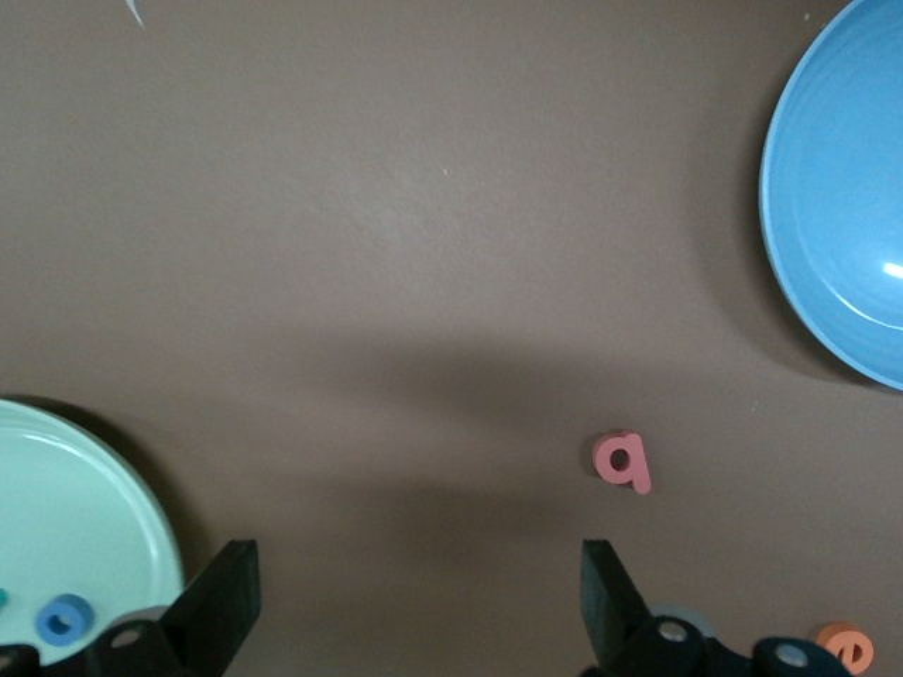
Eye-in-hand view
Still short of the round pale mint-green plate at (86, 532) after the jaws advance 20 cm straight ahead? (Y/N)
N
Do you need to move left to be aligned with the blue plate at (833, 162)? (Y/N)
N
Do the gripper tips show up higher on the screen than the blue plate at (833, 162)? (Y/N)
N
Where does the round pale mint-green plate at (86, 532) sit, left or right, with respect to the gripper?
left
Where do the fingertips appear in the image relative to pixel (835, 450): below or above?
below
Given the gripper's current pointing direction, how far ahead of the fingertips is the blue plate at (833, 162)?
108 mm
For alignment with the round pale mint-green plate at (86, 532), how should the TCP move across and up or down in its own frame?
182 mm left / 46 mm down
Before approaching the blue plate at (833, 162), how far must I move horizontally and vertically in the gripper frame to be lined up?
191 mm right / 141 mm up
